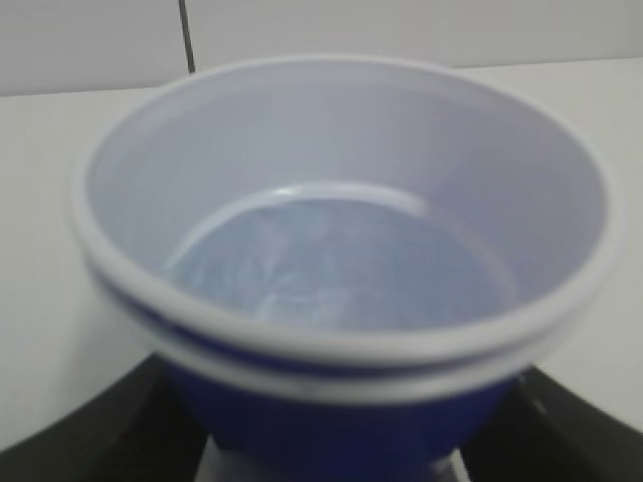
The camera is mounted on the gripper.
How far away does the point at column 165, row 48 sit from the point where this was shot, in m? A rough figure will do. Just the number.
0.29
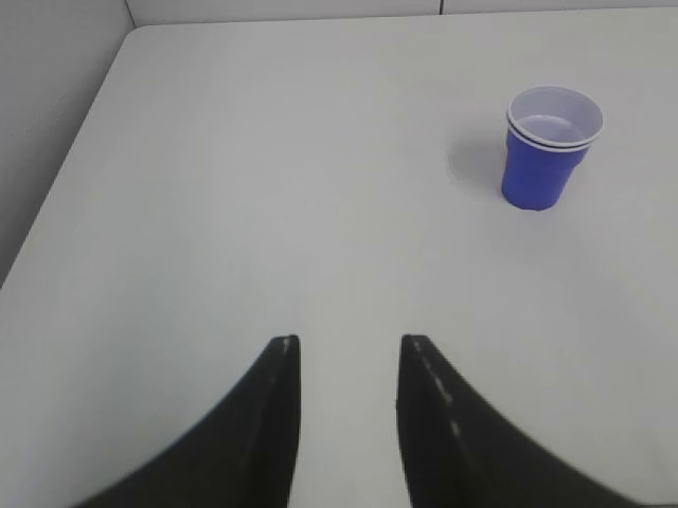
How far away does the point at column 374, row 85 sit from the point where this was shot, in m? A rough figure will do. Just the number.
0.59
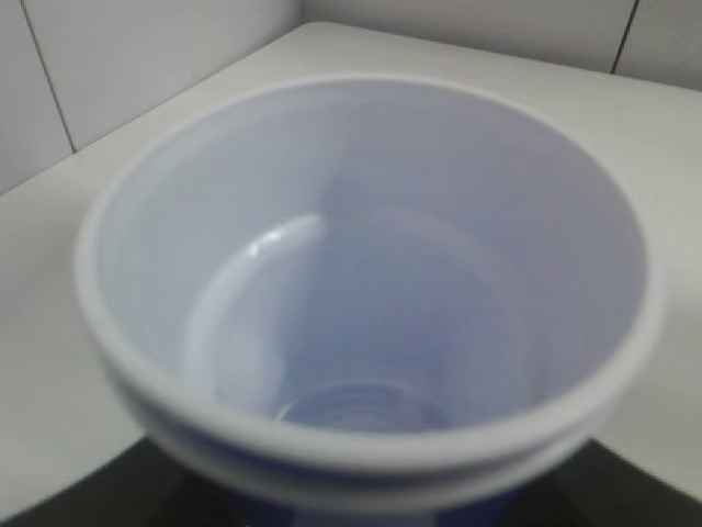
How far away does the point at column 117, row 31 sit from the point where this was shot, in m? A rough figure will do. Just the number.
0.42
